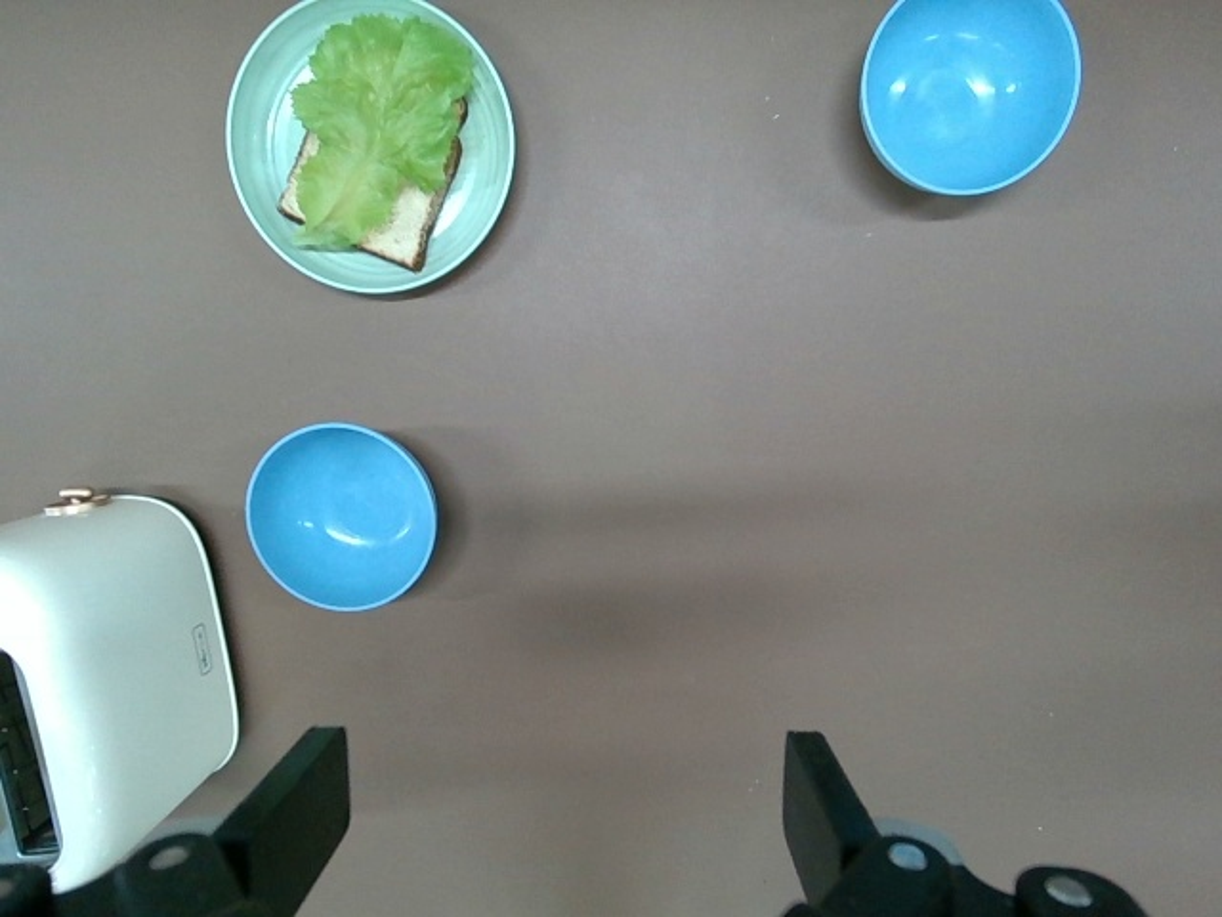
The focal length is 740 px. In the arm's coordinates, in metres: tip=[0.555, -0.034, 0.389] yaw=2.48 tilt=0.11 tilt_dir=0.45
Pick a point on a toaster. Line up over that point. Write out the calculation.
Toaster: pixel (117, 677)
Where the gripper would land: (628, 451)
Gap right in the image ~ -0.316 m
Gap up in the image ~ -0.115 m
Image right, in the arm's axes = (cos(yaw), sin(yaw)) = (cos(2.48), sin(2.48)) = (-0.789, 0.614)
Image up, in the arm's axes = (-sin(yaw), cos(yaw)) = (-0.614, -0.789)
Move = gap right * image right + gap up * image up = -0.316 * (-0.789, 0.614) + (-0.115) * (-0.614, -0.789) = (0.320, -0.103) m
Goal = tip + move = (0.555, -0.034) + (0.320, -0.103) = (0.875, -0.137) m
Distance to move = sqrt(0.320**2 + (-0.103)**2) = 0.336 m
Lined up before moving (within 0.02 m)? 0.336 >= 0.02, so no
